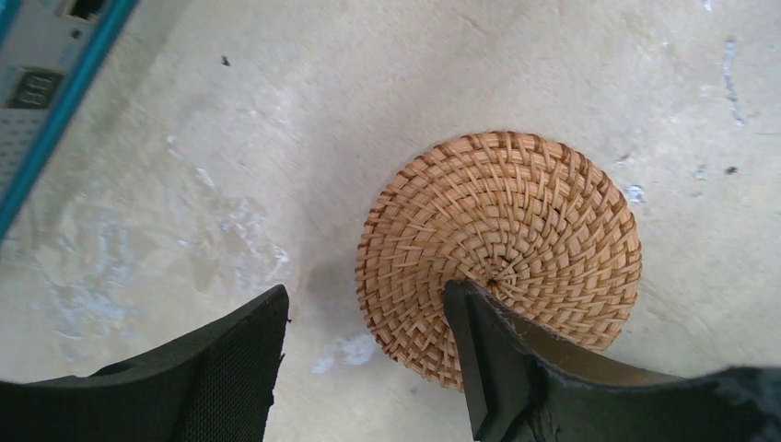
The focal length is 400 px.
Input: Is the round cork coaster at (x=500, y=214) less than 2.2 cm from where the fingers end? Write 1 for yes and 0 for no.
Output: 0
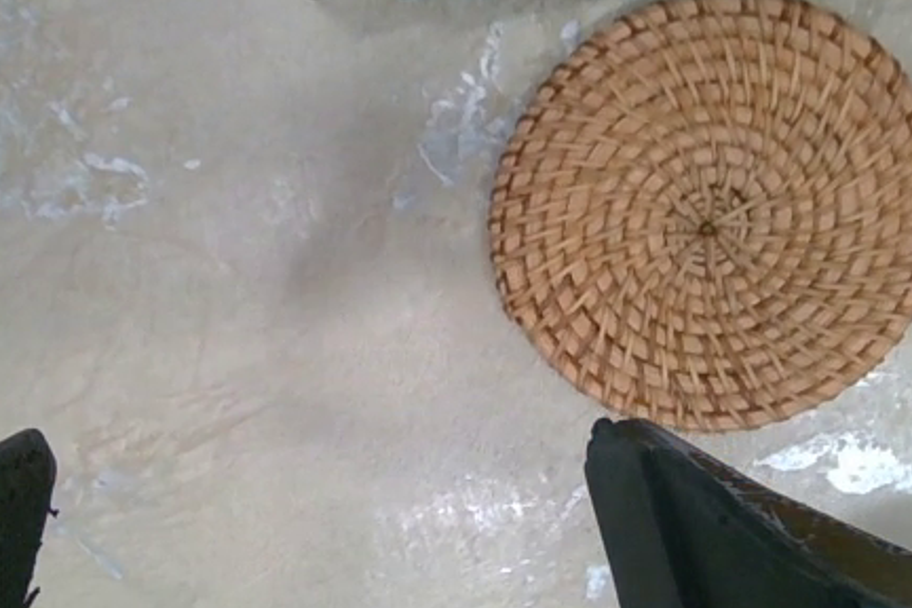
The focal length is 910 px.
Input: Is the round cork coaster at (x=720, y=222) less than 20 cm from where the fingers end? Write 1 for yes and 0 for no.
Output: 1
